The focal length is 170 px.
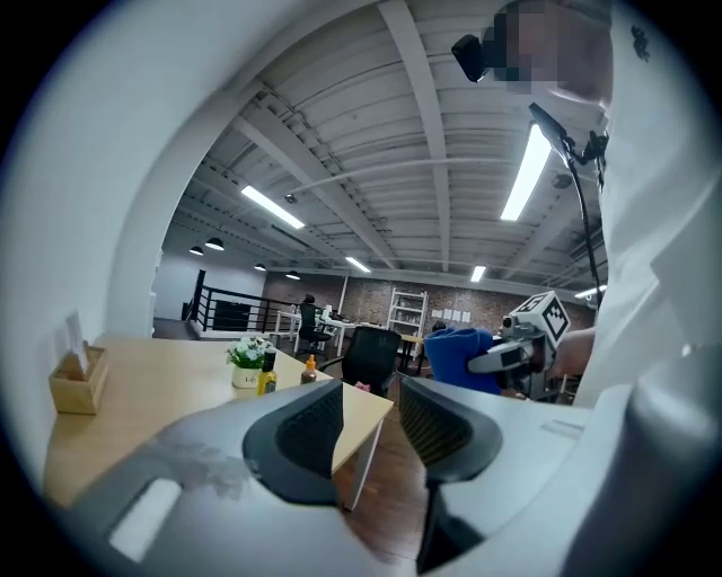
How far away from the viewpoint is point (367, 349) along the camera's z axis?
60.22 inches

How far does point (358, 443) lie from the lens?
0.382m

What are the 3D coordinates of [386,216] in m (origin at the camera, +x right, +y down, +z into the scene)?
(0.415, -1.453, 3.118)

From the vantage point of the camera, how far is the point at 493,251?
3.330 meters

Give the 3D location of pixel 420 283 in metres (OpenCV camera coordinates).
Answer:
(1.718, -0.265, 5.145)

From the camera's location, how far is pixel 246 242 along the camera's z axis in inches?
190.61

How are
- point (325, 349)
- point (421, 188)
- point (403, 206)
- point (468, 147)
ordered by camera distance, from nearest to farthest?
point (468, 147) → point (421, 188) → point (403, 206) → point (325, 349)

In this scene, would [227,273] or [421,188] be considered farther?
[227,273]

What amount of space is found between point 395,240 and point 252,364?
400.9 centimetres

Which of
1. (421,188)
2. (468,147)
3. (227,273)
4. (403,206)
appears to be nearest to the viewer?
(468,147)

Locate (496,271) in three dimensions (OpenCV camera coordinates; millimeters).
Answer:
(3748, -597, 4125)

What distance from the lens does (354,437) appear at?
406mm

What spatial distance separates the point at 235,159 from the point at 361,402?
3.431 metres

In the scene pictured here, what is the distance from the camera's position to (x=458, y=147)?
135.9 centimetres

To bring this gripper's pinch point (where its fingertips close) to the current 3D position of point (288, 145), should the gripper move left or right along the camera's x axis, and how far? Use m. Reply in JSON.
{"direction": "left", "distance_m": 0.877}

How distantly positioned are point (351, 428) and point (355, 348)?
1.135 metres

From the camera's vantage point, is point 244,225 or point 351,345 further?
point 244,225

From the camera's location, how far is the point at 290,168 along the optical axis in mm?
1708

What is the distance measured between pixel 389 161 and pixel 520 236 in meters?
2.729

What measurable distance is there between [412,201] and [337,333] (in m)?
3.989

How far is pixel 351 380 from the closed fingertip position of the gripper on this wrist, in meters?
1.625

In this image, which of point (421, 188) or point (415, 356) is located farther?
point (415, 356)

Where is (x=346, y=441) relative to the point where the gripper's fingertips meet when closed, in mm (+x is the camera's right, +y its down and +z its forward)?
(-58, 364, 275)

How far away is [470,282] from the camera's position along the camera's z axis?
4.594 meters

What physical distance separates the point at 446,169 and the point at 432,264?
360.6 cm

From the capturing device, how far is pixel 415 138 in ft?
4.602

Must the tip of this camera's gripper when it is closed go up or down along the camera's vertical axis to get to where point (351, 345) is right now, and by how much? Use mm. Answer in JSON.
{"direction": "down", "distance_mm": 468}
